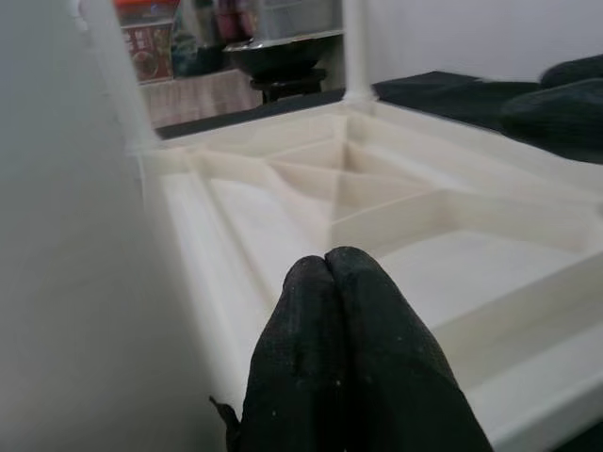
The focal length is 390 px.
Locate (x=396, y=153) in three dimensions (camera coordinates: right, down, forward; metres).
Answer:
(0.108, -0.084, 0.454)

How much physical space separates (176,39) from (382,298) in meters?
1.378

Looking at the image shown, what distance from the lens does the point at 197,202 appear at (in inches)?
15.27

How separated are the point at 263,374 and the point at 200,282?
8.93 inches

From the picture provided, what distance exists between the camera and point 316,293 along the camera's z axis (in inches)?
2.83

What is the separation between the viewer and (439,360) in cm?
6.3

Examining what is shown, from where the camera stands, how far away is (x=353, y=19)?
1.779 ft

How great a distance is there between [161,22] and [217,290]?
1213 millimetres

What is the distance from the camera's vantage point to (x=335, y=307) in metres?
0.070

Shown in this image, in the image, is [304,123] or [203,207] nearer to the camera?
[203,207]

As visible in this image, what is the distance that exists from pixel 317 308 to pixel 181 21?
1.384 metres

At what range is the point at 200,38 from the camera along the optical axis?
49.53 inches

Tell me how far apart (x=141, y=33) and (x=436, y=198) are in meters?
1.211

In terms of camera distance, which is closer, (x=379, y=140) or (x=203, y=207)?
(x=203, y=207)

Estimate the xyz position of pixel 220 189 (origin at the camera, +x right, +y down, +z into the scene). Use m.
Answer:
(-0.095, -0.040, 0.434)

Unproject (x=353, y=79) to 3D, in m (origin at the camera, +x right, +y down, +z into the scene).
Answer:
(0.074, -0.222, 0.585)

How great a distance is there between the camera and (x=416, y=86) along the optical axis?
766 millimetres

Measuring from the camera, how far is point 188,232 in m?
0.338

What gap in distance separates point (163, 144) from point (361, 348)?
0.491m

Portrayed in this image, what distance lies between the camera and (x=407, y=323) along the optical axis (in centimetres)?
6.5
